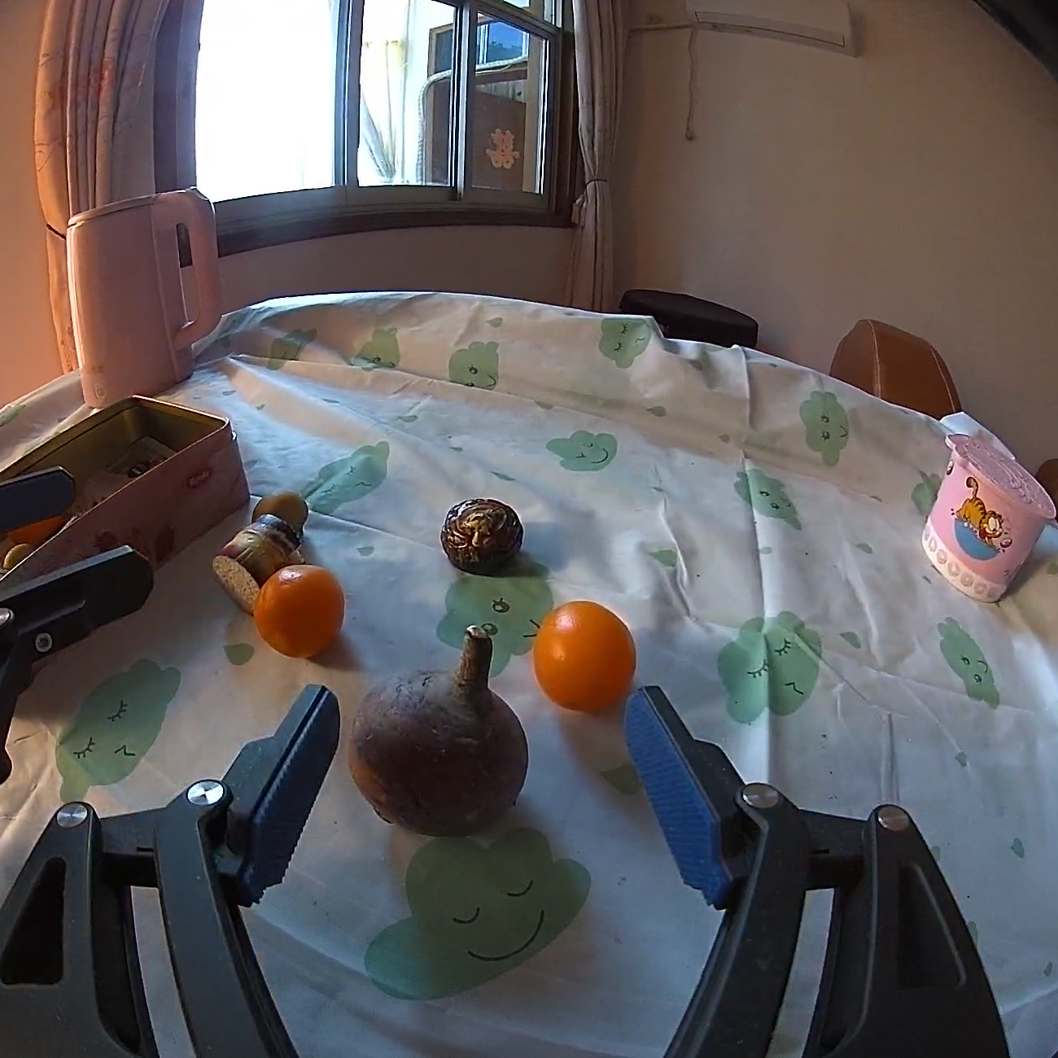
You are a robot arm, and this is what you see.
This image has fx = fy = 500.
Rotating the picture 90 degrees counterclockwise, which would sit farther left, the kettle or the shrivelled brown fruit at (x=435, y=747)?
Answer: the kettle
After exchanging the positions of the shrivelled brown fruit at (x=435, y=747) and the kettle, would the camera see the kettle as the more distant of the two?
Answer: no
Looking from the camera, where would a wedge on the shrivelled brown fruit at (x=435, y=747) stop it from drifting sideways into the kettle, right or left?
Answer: left
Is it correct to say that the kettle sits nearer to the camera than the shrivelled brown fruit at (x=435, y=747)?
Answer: no
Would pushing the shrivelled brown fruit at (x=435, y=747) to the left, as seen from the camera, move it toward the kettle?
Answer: yes
